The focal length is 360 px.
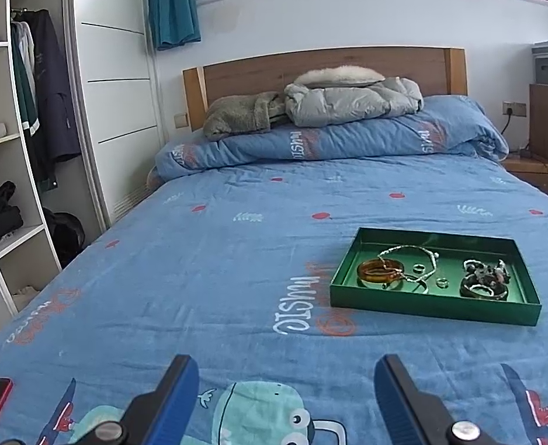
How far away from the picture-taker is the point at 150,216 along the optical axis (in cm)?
106.6

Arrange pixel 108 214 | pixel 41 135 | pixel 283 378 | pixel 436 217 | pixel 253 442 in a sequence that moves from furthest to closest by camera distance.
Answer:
pixel 108 214, pixel 41 135, pixel 436 217, pixel 283 378, pixel 253 442

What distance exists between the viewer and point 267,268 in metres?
0.628

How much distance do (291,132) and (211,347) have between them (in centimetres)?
118.3

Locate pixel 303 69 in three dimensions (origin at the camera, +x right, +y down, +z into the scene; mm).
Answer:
(152, -835, 1826)

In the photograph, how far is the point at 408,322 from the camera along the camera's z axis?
1.413 ft

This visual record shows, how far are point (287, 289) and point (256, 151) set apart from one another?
1.042 m

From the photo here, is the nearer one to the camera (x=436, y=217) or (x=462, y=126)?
(x=436, y=217)

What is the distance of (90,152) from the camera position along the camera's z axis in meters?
1.450

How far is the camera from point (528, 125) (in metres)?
1.739

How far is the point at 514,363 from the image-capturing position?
0.323 metres

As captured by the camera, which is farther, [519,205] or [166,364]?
[519,205]

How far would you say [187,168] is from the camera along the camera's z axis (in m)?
1.533

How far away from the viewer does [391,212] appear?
822 mm

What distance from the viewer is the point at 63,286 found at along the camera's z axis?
27.95 inches

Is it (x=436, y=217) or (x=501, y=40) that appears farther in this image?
(x=501, y=40)

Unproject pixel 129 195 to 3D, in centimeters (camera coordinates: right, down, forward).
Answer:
(-74.0, -15.3, 174.6)

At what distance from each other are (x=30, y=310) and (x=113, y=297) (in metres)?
0.235

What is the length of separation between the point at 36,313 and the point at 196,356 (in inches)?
16.74

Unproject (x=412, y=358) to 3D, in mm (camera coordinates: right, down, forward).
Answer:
(160, 155, 371)

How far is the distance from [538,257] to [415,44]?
5.295 feet

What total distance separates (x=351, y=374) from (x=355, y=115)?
4.111 feet

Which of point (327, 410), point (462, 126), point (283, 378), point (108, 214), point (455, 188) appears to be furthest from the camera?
point (108, 214)
